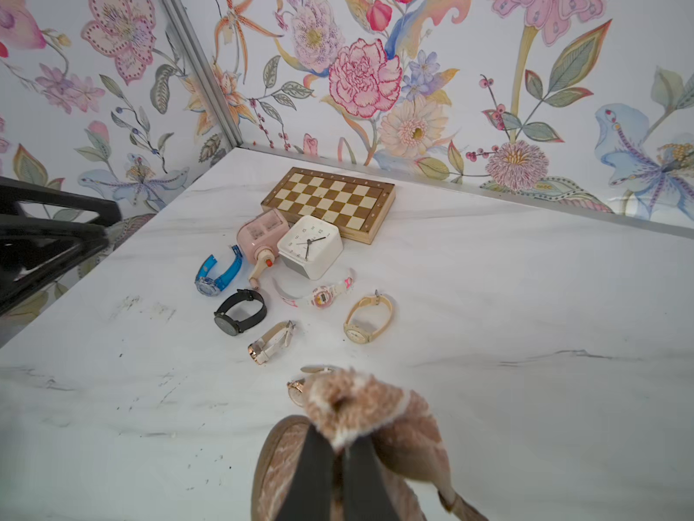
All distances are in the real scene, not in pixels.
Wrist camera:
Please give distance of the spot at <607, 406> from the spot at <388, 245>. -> Estimated: 0.309 metres.
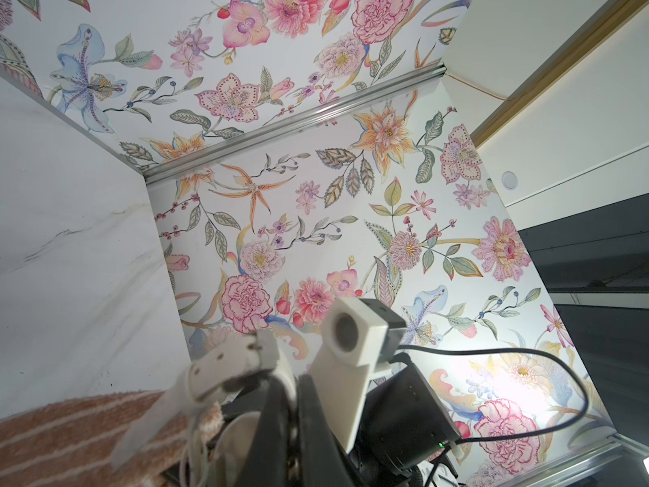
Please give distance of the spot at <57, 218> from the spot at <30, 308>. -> Estimated: 0.138 metres.
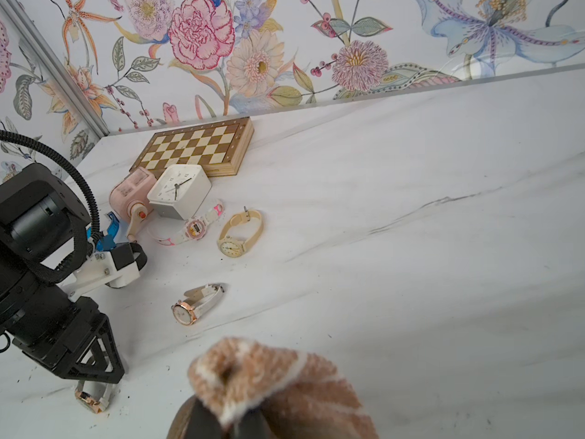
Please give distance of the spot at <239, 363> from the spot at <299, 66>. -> Estimated: 0.605 metres.
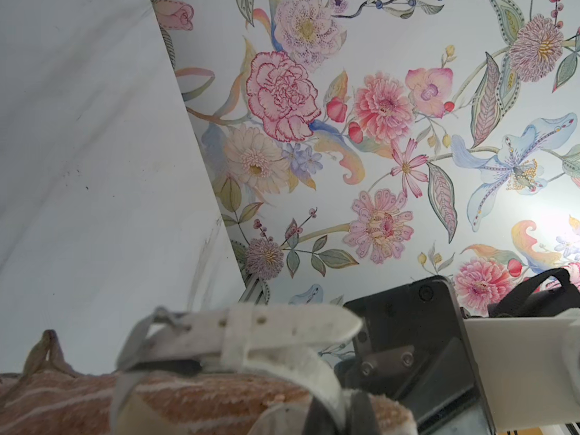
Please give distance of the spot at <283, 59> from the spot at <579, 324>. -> Estimated: 0.622 metres.
